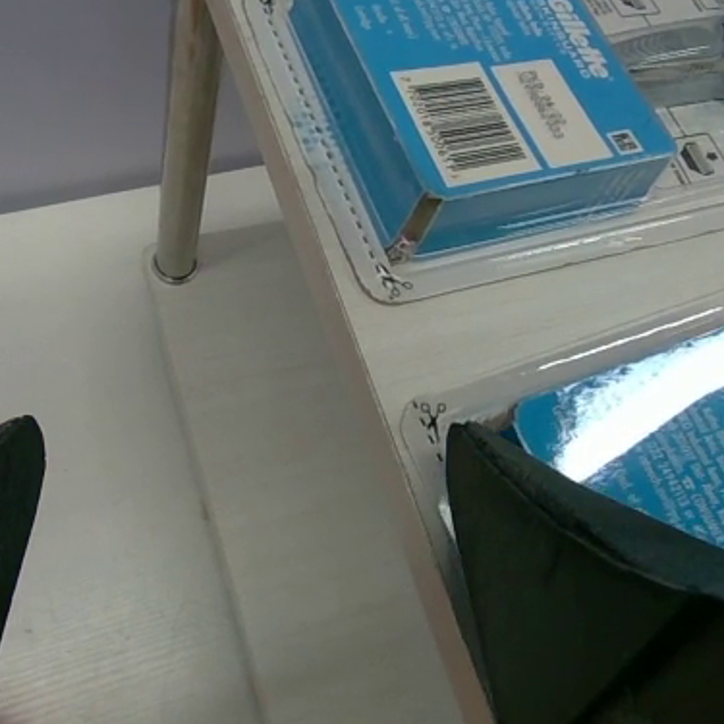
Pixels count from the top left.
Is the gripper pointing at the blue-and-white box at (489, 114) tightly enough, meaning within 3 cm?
Nope
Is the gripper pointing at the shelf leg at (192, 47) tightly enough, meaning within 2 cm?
Nope
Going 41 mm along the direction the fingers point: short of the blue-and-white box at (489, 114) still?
Yep
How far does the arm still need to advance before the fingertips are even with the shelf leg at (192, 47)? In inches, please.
Approximately 8.3 in
